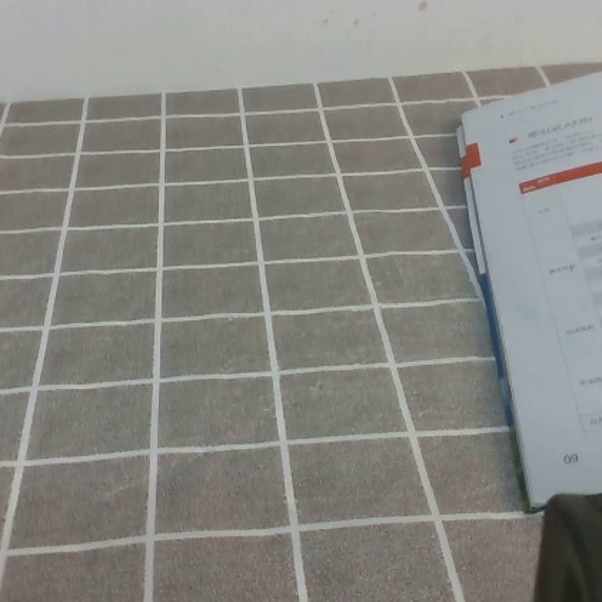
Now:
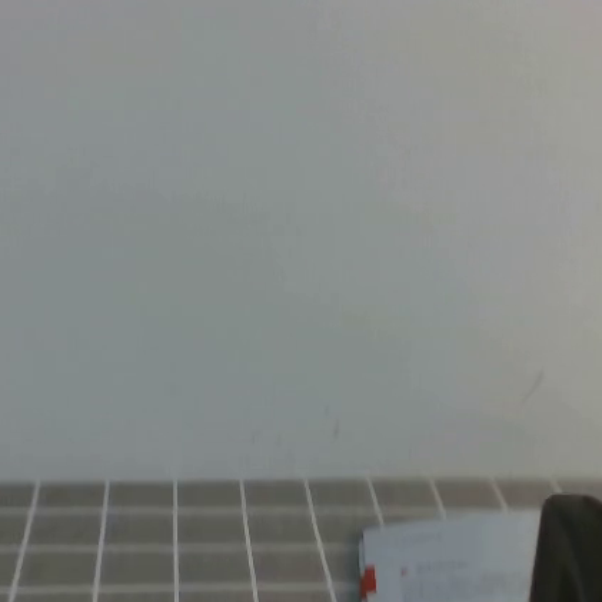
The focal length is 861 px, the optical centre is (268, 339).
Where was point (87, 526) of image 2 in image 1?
[146, 133]
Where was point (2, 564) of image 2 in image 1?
[56, 168]
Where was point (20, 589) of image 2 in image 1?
[79, 189]
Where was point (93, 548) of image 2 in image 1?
[155, 150]
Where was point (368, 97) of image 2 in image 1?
out of view
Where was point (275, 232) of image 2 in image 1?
out of view
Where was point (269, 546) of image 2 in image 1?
[352, 140]
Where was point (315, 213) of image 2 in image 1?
out of view
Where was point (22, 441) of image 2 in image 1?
[60, 44]
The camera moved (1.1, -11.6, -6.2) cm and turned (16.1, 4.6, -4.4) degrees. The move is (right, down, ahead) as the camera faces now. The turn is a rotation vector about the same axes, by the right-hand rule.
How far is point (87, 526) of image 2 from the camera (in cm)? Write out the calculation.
Match in image 1: (146, 133)
Lens distortion: small
Without the rotation = (146, 133) rotated by (-16.1, -4.6, 4.4) degrees = (85, 366)
Parallax in y = 366 − 526 = -160 px
Pixels from centre = 366 − 339 = 27 px
Depth = (focal length × move down − pixels from centre × move ahead) / parallax = (861 × (-11.6) − 27 × (-6.2)) / (-160) = (-9987.6 − (-167.4)) / (-160) = -9820.2 / (-160) = 61.4 cm
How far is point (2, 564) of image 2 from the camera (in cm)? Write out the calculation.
Match in image 1: (56, 168)
Lens distortion: small
Without the rotation = (56, 168) rotated by (-16.1, -4.6, 4.4) degrees = (-10, 393)
Parallax in y = 393 − 564 = -171 px
Pixels from centre = 393 − 339 = 54 px
Depth = (focal length × move down − pixels from centre × move ahead) / parallax = (861 × (-11.6) − 54 × (-6.2)) / (-171) = (-9987.6 − (-334.8)) / (-171) = -9652.8 / (-171) = 56.4 cm
